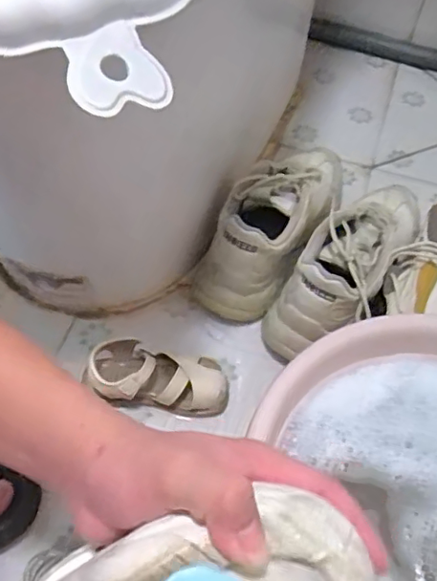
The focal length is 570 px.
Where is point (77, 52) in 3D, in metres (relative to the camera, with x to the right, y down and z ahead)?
(-0.079, -0.134, 0.337)

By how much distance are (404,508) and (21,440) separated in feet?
1.120

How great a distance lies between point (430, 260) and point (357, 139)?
0.331 metres

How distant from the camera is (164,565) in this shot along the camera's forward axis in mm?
221

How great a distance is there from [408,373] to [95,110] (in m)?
0.379

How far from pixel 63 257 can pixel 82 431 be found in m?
0.426

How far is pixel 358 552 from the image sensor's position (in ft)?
0.838

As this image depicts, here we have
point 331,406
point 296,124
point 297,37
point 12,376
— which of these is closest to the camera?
point 12,376

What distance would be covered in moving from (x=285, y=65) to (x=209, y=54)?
190mm

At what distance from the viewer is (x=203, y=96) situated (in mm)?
1459

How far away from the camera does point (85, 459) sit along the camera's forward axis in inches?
10.51

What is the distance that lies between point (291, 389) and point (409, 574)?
0.611 feet

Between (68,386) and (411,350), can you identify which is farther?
(411,350)

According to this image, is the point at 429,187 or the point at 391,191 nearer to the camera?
the point at 391,191

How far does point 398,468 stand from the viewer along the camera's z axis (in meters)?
0.490

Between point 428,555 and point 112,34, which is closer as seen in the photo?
point 112,34

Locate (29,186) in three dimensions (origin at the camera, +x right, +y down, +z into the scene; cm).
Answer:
(-20.8, -11.3, 64.1)

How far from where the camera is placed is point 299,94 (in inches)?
39.03

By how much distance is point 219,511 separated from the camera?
0.218 metres

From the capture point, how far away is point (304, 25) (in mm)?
1129

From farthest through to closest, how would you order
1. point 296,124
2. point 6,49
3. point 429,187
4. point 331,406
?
point 296,124, point 429,187, point 331,406, point 6,49

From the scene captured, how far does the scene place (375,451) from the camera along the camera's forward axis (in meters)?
0.497

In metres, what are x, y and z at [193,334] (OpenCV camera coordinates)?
(-0.030, 0.055, 0.688)
